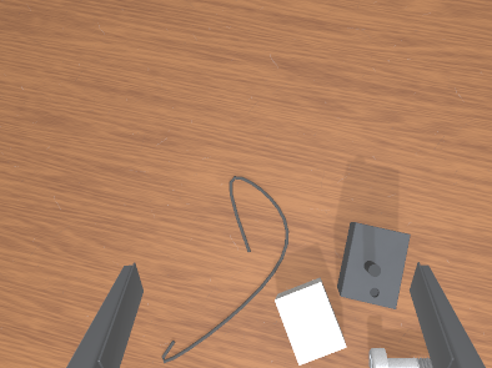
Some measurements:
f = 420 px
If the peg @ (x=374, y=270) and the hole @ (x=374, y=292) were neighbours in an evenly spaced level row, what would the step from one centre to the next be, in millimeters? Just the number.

23

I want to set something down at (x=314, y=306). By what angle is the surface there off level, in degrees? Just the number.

0

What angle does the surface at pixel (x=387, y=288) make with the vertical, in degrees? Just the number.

90

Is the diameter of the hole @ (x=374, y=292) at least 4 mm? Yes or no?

Yes.

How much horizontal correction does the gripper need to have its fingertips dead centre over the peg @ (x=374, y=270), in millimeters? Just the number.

67

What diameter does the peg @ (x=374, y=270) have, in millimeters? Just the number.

10

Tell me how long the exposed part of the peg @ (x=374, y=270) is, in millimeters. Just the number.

31

